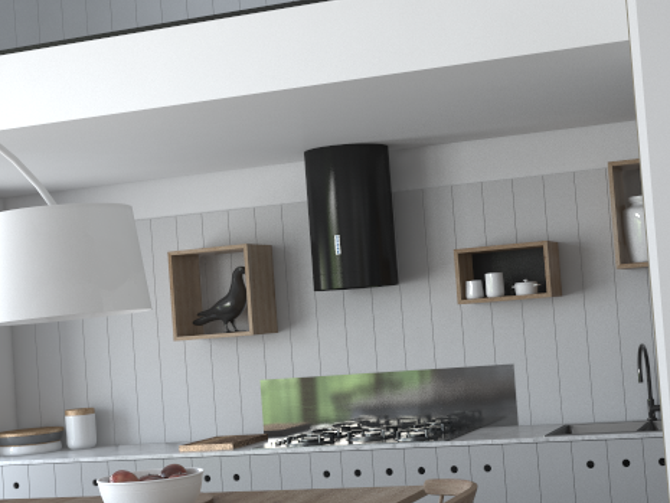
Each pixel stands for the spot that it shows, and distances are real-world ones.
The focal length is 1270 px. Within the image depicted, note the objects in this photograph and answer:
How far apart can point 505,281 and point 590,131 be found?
0.82 m

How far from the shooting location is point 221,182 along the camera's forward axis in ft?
22.1

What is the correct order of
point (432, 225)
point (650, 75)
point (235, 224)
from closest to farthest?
point (650, 75), point (432, 225), point (235, 224)

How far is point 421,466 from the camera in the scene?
18.6 feet

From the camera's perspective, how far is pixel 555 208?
6.05 m

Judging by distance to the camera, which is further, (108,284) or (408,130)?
(408,130)

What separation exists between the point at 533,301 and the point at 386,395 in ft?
2.90

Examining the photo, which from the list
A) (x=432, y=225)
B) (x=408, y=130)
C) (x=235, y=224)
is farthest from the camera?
(x=235, y=224)

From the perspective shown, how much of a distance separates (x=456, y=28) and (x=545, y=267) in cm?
183

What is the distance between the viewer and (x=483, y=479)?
18.3 ft

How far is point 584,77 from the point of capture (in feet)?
15.3

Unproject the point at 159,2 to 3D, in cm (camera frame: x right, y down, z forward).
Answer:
(-65, -93, 478)

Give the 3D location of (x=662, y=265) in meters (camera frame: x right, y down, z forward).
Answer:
(0.59, 0.03, 2.27)

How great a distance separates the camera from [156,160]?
241 inches

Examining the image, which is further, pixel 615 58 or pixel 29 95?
pixel 29 95

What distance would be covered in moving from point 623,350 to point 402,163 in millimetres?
1430

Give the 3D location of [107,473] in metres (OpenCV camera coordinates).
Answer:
(-1.11, 1.08, 6.27)

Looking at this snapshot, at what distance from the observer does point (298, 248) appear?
257 inches

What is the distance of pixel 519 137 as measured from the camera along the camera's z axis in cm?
613

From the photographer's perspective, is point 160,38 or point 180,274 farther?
point 180,274

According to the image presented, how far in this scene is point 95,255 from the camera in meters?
3.35

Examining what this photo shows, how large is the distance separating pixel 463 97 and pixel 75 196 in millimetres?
2869

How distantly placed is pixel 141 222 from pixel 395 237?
144cm
